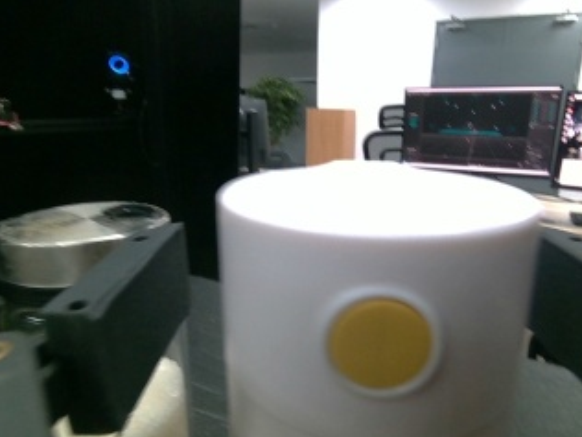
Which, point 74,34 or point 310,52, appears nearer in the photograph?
point 74,34

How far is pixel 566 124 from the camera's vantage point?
4.681 ft

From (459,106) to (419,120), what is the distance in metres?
0.18

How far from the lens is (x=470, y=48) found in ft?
9.24

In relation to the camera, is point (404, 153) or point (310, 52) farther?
point (310, 52)

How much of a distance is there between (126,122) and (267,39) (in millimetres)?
3064

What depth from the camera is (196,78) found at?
60.21 inches

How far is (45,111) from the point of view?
1.26 meters

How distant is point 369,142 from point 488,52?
1.15m

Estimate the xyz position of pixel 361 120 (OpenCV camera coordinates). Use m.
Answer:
(0.660, -0.900, 3.662)

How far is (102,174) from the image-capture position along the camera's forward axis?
1431 mm

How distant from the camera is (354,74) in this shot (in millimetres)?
3571

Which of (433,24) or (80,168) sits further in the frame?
(433,24)

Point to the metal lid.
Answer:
(72,235)

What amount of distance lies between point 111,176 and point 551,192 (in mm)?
1771

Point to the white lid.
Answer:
(378,275)

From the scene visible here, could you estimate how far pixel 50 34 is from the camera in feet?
4.06

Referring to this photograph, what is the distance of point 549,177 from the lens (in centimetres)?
150.5

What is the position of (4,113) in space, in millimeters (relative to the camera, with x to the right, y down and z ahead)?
(-787, -290, 1153)
